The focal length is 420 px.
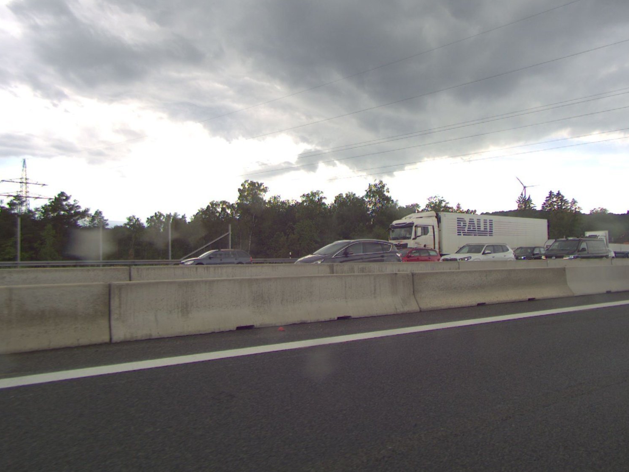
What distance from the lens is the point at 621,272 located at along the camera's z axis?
1430 centimetres

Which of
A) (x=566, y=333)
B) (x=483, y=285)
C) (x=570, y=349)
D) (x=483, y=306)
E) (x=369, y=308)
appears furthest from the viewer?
(x=483, y=285)

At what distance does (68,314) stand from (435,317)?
6.09 m

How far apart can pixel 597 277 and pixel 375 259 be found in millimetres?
6767

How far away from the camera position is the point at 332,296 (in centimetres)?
791

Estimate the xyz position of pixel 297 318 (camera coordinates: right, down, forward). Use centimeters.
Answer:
(-29, 139, 730)

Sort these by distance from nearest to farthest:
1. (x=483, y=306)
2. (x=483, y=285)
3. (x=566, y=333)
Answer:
(x=566, y=333) → (x=483, y=306) → (x=483, y=285)

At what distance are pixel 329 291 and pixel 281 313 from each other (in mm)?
1111

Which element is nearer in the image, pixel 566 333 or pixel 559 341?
pixel 559 341

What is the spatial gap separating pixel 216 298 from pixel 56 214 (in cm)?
6108

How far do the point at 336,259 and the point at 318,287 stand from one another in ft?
18.4

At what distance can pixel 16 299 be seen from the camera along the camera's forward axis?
519cm

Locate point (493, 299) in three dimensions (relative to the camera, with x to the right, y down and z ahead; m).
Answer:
(4.32, 1.46, 10.32)

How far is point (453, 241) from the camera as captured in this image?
30807 millimetres

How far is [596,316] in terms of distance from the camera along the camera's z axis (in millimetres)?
8588

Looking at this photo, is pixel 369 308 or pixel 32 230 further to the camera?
pixel 32 230

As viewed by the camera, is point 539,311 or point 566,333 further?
point 539,311

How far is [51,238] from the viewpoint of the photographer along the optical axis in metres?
52.2

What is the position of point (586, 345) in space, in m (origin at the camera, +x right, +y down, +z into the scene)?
(3.84, 1.50, 6.12)

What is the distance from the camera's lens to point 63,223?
5798 cm

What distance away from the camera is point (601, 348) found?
619cm

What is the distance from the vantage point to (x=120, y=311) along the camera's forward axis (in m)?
5.86

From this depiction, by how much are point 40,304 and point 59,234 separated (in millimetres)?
61297
